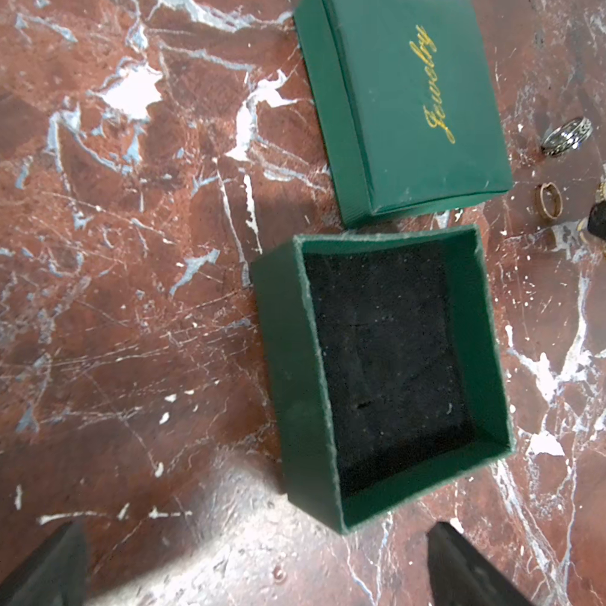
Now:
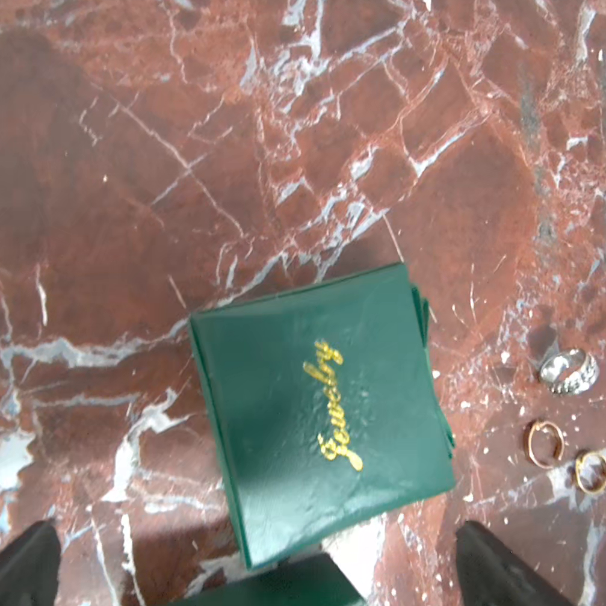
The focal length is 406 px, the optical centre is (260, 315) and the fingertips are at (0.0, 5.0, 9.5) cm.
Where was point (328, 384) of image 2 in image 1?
[428, 65]
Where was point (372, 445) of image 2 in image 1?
[460, 128]
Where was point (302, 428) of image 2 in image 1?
[411, 94]
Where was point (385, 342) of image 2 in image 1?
[463, 50]
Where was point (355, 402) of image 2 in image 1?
[447, 87]
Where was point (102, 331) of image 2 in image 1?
out of view
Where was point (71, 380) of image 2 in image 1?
[194, 33]
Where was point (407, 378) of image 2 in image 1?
[479, 84]
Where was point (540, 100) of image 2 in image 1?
out of view
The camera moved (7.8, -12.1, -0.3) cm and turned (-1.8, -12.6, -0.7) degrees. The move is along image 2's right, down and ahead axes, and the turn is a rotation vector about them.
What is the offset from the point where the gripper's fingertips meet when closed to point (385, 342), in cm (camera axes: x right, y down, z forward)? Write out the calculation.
Match in image 1: (463, 50)
Lens distortion: small
Corrected for the turn = (463, 50) rotated by (1.8, 12.6, 0.7) degrees = (602, -9)
Parallax in y = -9 - 342 = -351 px
Pixels from centre = -9 - 315 = -324 px
Depth = (focal length * move down - pixels from centre * move ahead) / parallax = (406 * (-12.1) - (-324) * (-0.3)) / (-351) = (-4912.6 - 97.2) / (-351) = -5009.8 / (-351) = 14.3 cm
Right of the camera = (x - centre x) * depth / focal length = (385 - 260) * 14.3 / 406 = 4.4 cm
Down from the camera = (y - centre y) * depth / focal length = (342 - 315) * 14.3 / 406 = 1.0 cm
From the fingertips = (right, down, depth) - fingertips = (4.4, 1.0, 14.3) - (0.0, 5.0, 9.5) = (4.4, -4.0, 4.8) cm
If I closed now, would that point be between the fingertips? no
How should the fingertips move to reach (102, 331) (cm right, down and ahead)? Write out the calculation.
Match in image 1: out of view, so can't triangulate
Estimated depth ~ 15.0 cm
Right of the camera = (x - centre x) * depth / focal length = (102 - 260) * 15.0 / 406 = -5.8 cm
Down from the camera = (y - centre y) * depth / focal length = (331 - 315) * 15.0 / 406 = 0.6 cm
From the fingertips = (right, down, depth) - fingertips = (-5.8, 0.6, 15.0) - (0.0, 5.0, 9.5) = (-5.8, -4.4, 5.5) cm
If I closed now, would that point be between the fingertips? no
